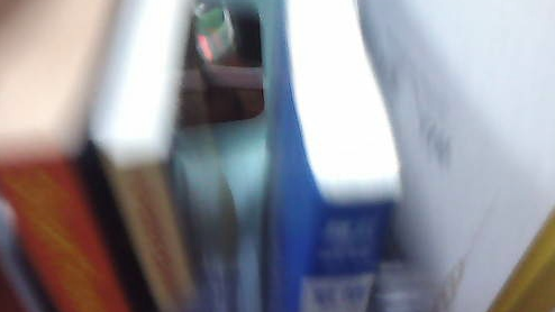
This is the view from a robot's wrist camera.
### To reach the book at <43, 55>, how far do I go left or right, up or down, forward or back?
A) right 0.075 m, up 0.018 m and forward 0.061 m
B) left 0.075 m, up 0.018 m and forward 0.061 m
B)

